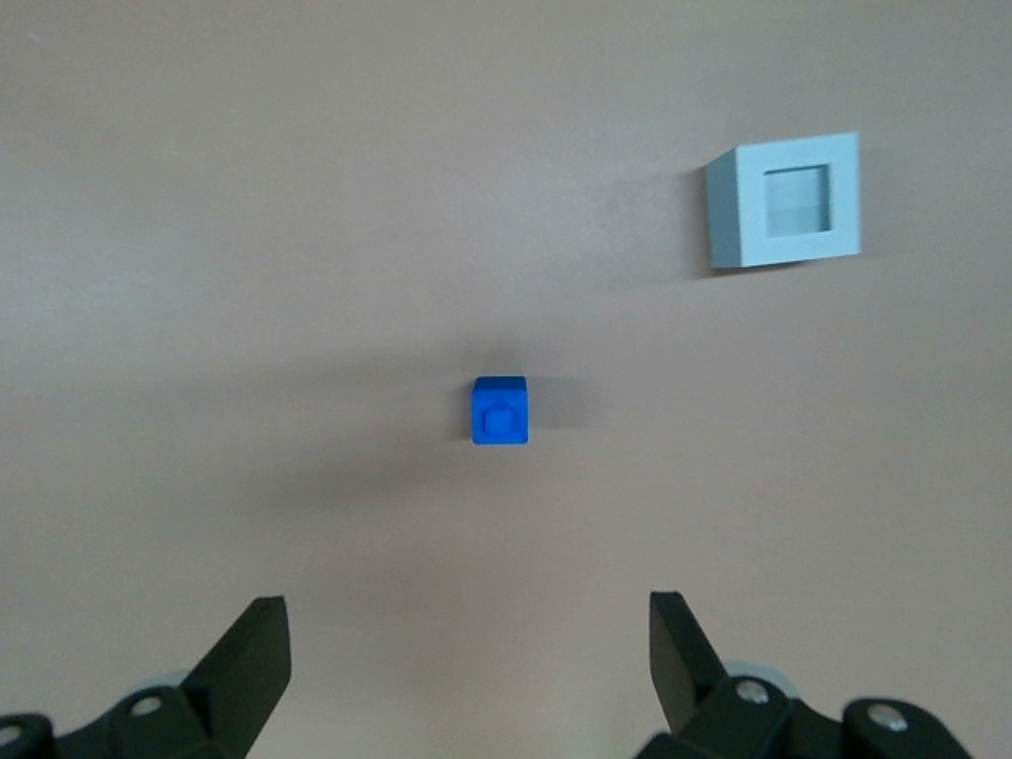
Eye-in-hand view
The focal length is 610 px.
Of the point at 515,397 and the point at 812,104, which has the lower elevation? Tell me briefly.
It's the point at 812,104.
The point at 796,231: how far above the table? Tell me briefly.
It's 7.1 centimeters up.
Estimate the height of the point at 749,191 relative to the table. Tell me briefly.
Its height is 7.8 centimeters.
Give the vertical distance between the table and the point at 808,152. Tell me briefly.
It's 7.9 centimeters up.
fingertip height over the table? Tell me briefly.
I'd estimate 41.5 centimeters.
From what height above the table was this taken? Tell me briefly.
The camera is at 56.0 centimeters.
